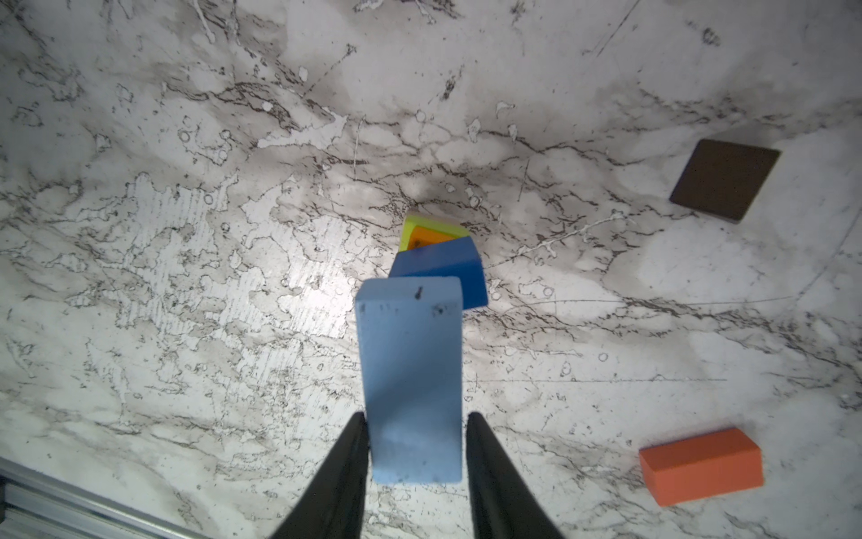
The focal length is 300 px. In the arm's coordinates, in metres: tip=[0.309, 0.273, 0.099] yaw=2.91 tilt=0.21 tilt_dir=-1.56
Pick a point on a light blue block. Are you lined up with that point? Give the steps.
Light blue block: at (409, 364)
Going straight down, the gripper lands at: (415, 431)
Error right in the picture ≈ -0.001 m
Error up in the picture ≈ 0.026 m
Picture right, in the arm's axes = (cos(yaw), sin(yaw)) = (cos(2.91), sin(2.91)) = (-0.973, 0.230)
Picture up, in the arm's axes = (-sin(yaw), cos(yaw)) = (-0.230, -0.973)
Move = error right × picture right + error up × picture up = -0.001 × (-0.973, 0.230) + 0.026 × (-0.230, -0.973) = (-0.005, -0.026) m
Target = tip + move = (0.309, 0.273) + (-0.005, -0.026) = (0.304, 0.247) m
Length of the move = √((-0.005)² + (-0.026)²) = 0.026 m
Lined up (within 0.02 m)? 0.026 ≥ 0.02, so no
